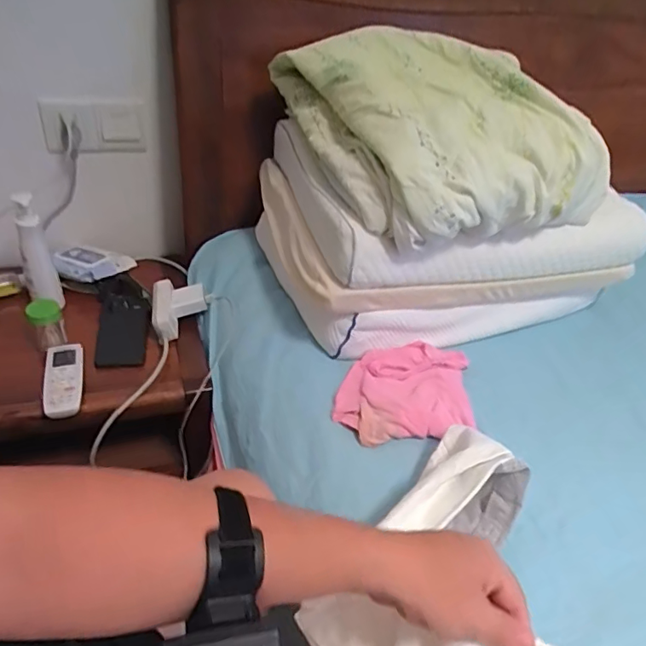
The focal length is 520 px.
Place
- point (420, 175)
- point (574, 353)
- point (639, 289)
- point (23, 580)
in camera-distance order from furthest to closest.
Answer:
point (639, 289) > point (574, 353) > point (420, 175) > point (23, 580)

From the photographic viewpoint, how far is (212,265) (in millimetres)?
965

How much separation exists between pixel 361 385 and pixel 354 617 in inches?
13.95

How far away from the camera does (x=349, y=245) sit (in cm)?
69.3

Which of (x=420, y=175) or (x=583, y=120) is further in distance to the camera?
(x=583, y=120)

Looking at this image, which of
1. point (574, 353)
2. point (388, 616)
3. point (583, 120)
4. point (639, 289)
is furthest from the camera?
point (639, 289)

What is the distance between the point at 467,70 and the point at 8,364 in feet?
2.743

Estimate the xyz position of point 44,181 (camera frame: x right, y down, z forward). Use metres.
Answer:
(-0.509, -0.260, 0.951)

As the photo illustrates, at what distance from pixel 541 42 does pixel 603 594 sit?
104.3cm

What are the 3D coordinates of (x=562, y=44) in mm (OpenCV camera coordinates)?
(513, -597, 1115)

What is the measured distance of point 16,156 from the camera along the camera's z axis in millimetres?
900

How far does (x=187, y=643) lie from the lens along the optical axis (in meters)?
0.303

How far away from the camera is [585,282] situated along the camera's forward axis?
35.33 inches

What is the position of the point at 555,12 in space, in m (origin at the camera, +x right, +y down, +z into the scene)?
(0.479, -0.640, 1.071)

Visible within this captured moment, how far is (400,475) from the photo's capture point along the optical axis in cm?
66.9

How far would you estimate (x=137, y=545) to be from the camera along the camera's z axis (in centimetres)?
29.6

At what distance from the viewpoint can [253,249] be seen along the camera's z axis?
3.175 feet

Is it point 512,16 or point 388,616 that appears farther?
point 512,16

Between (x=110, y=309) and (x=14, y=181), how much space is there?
30.0 cm

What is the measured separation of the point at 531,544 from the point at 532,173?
1.537 feet

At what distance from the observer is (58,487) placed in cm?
29.5

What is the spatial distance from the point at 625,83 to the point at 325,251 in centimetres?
97.1

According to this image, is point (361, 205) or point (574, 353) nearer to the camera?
point (361, 205)
